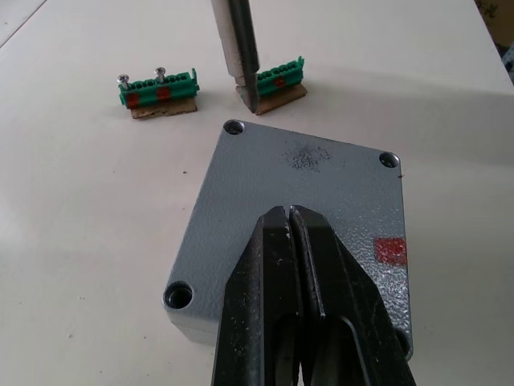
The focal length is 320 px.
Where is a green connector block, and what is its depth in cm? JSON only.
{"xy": [145, 92], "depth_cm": 19.4}
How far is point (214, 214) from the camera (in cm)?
10.6
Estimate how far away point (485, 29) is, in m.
0.294
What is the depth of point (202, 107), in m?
0.210
